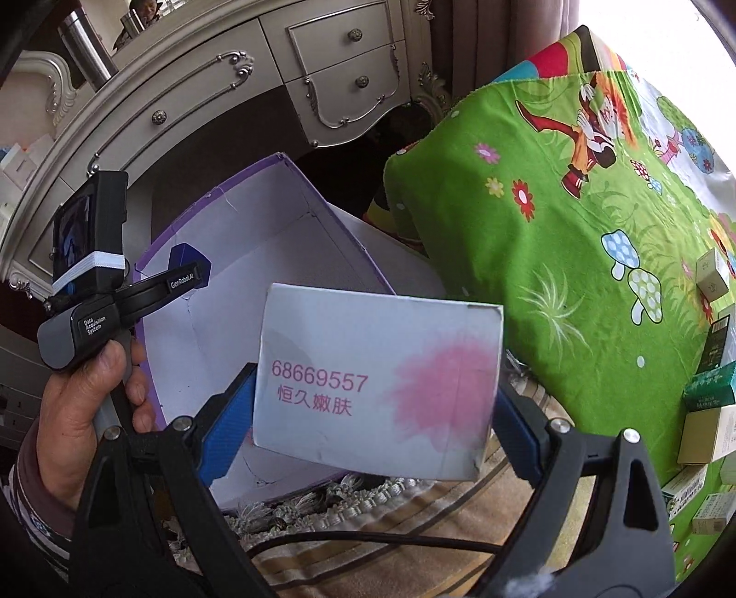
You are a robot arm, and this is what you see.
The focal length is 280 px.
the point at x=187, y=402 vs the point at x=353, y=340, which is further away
The point at x=187, y=402
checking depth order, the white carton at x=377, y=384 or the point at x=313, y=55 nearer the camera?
The white carton at x=377, y=384
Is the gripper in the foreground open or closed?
It is partly open, with its jaws spread around the item it is gripping.
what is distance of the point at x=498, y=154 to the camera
Approx. 8.2 inches
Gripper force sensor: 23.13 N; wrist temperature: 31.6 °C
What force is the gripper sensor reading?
23.13 N
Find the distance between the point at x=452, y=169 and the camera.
Approx. 8.5 inches
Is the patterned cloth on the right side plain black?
No, it is mostly bright green with colourful cartoon pictures.
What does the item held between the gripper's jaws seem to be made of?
Thin cardboard
